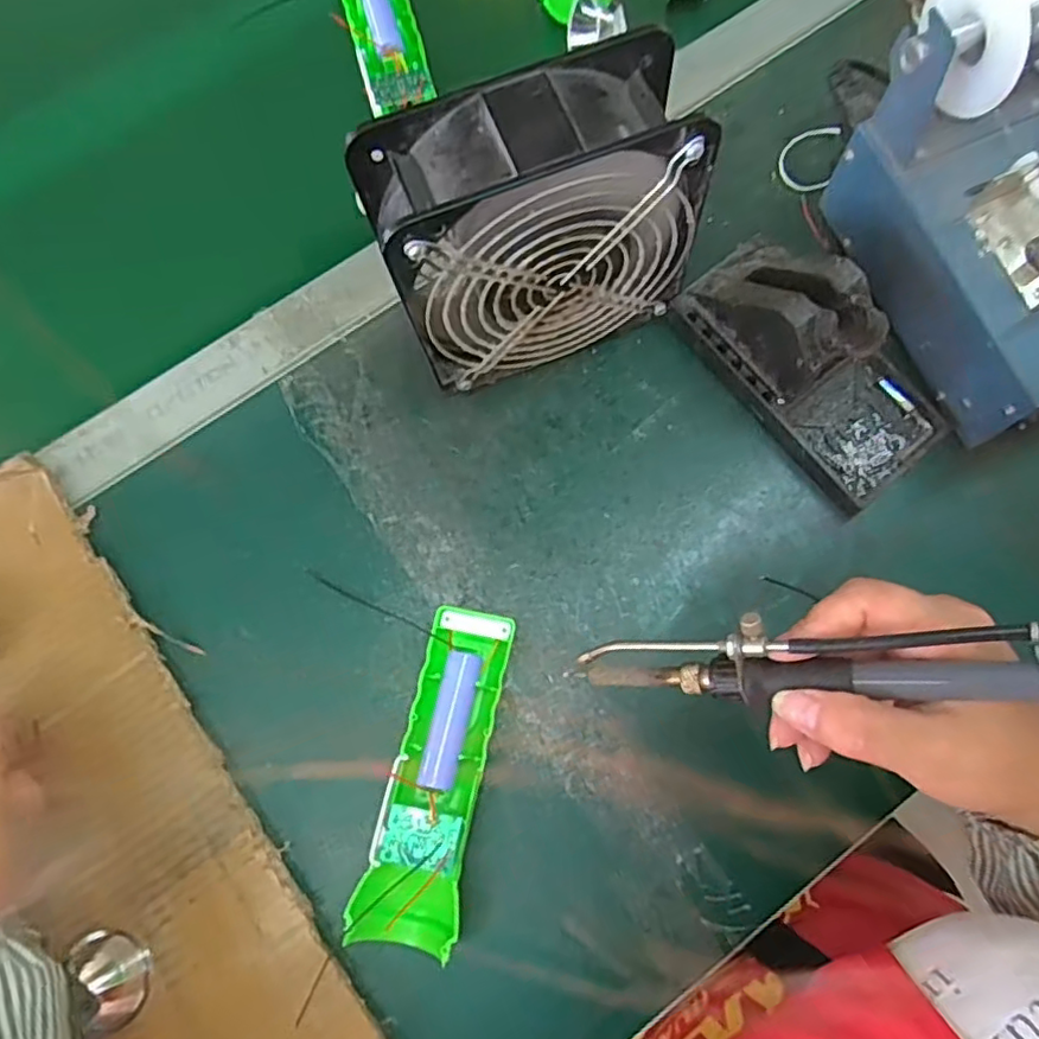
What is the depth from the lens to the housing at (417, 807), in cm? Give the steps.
Edges: (468, 609), (397, 945)
Actual size across the line of sight ≈ 17.2 cm
Size in the image = √((468 - 397)² + (945 - 609)²) = 343 px
Focal length ≈ 700 px
Depth = focal length × actual size / size in the image = 700 × 17.2 / 343 = 35.1 cm
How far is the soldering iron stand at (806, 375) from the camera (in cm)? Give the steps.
Edges: (725, 257), (913, 463)
Actual size across the line of sight ≈ 15.1 cm
Size in the image = √((913 - 725)² + (463 - 257)²) = 279 px
Depth = focal length × actual size / size in the image = 700 × 15.1 / 279 = 37.9 cm
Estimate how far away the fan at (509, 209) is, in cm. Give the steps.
Edges: (381, 257), (721, 138)
Actual size across the line of sight ≈ 18.0 cm
Size in the image = √((721 - 381)² + (257 - 138)²) = 360 px
Depth = focal length × actual size / size in the image = 700 × 18.0 / 360 = 35.0 cm
